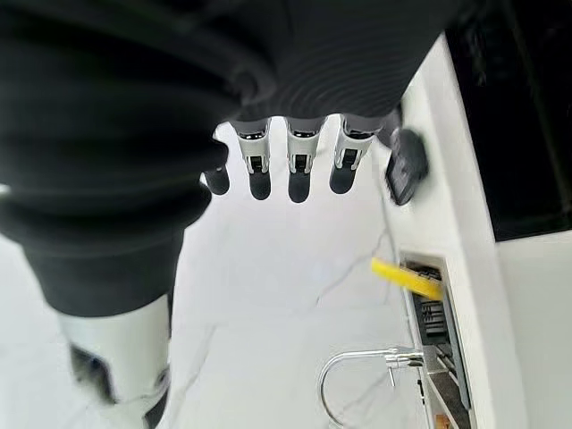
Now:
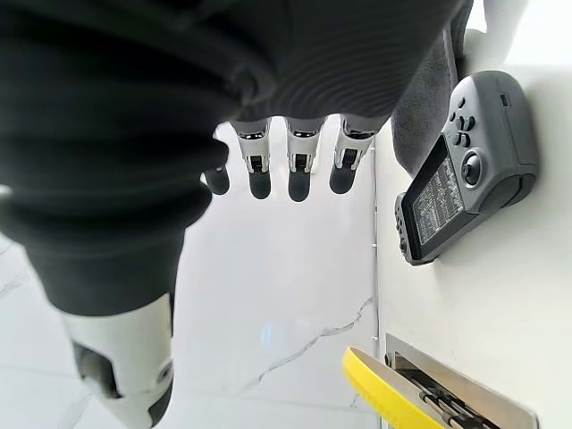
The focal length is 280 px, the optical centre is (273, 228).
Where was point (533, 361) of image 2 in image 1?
[439, 238]
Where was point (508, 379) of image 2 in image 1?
[436, 248]
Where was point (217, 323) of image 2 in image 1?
[279, 272]
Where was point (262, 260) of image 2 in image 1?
[300, 222]
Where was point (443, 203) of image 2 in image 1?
[398, 176]
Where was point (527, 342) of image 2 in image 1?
[437, 231]
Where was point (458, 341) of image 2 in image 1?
[423, 239]
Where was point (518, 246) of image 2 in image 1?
[430, 192]
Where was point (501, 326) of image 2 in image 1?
[431, 227]
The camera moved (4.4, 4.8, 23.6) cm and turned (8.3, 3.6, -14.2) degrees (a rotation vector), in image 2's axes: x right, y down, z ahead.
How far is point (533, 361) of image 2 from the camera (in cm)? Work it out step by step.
In image 1: (439, 238)
Lens distortion: small
Corrected for the turn = (439, 238) rotated by (-8.3, -3.6, 14.2) degrees = (408, 316)
Parallax in x = 408 − 533 = -125 px
Pixels from centre = 408 − 273 = 135 px
Depth = (focal length × move right − pixels from centre × move ahead) ÷ parallax = (280 × 4.4 − 135 × 23.6) ÷ (-125) = (1232 − 3186) ÷ (-125) = -1954 ÷ (-125) = 15.6 cm
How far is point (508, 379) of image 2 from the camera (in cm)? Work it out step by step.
In image 1: (436, 248)
Lens distortion: small
Corrected for the turn = (436, 248) rotated by (-8.3, -3.6, 14.2) degrees = (403, 325)
Parallax in x = 403 − 508 = -105 px
Pixels from centre = 403 − 273 = 130 px
Depth = (focal length × move right − pixels from centre × move ahead) ÷ parallax = (280 × 4.4 − 130 × 23.6) ÷ (-105) = (1232 − 3068) ÷ (-105) = -1836 ÷ (-105) = 17.5 cm
